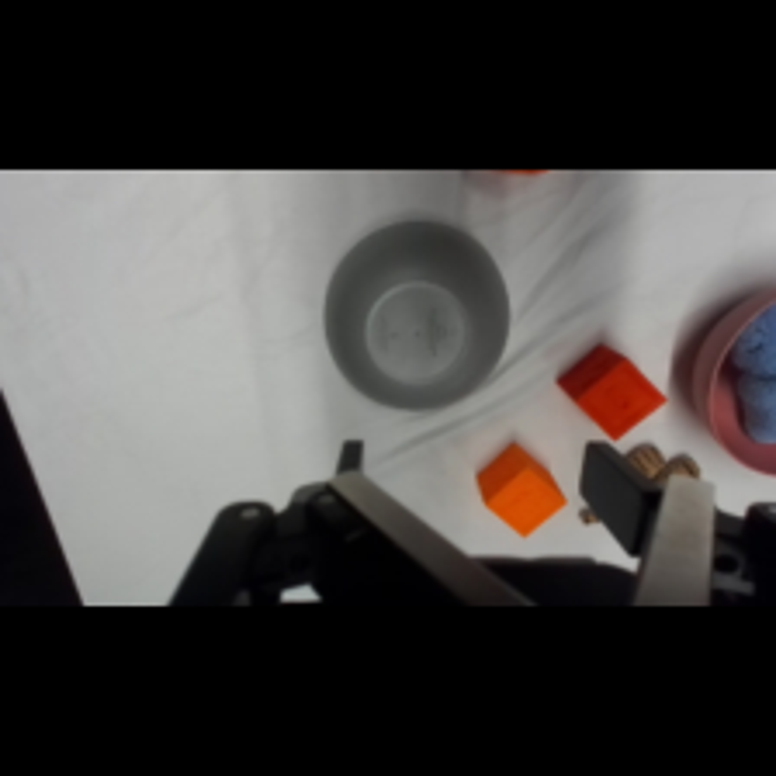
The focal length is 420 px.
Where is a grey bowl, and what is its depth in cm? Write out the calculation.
Location: (417, 313)
Opposite edges: (417, 223), (417, 407)
Size in pixels = 407 - 223 = 184 px
Physical size ~ 15.9 cm
Distance from the camera = focal length * physical size / size in pixels = 420 * 15.9 / 184 = 36.3 cm
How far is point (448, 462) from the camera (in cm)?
44.8
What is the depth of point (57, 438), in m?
0.451
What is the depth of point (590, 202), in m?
0.365
